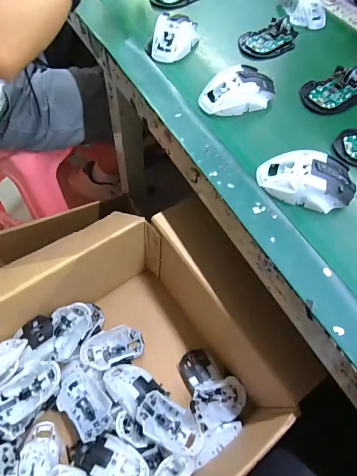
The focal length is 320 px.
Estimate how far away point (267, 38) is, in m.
0.541
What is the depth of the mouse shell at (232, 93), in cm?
46.2
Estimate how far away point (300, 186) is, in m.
0.372
